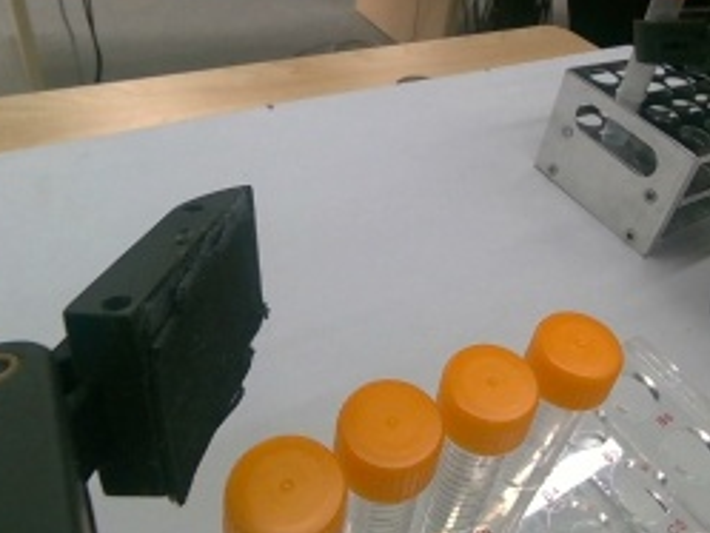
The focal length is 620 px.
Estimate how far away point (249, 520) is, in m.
0.10
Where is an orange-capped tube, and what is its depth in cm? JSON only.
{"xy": [489, 383], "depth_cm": 12.8}
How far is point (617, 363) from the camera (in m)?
0.14
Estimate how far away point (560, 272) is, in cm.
34.6
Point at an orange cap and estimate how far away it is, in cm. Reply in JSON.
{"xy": [283, 491], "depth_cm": 10.4}
